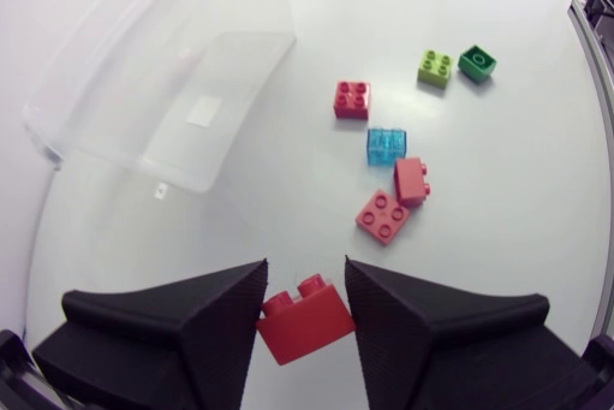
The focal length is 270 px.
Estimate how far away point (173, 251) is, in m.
0.258
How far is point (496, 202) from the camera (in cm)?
19.5
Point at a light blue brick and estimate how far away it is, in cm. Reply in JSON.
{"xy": [385, 146], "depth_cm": 20.3}
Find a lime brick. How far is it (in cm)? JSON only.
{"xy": [434, 67], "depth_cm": 22.5}
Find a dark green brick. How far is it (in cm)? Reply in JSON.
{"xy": [475, 61], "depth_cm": 21.6}
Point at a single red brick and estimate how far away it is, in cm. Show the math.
Location: (351, 97)
Endpoints: (334, 99), (368, 101)
Size in pixels = sqrt((368 - 334)**2 + (101 - 99)**2) = 34 px
Actual size ~ 3.1 cm
Distance from the camera = focal length * actual size / size in pixels = 270 * 3.1 / 34 = 24.6 cm
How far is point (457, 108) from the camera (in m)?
0.227
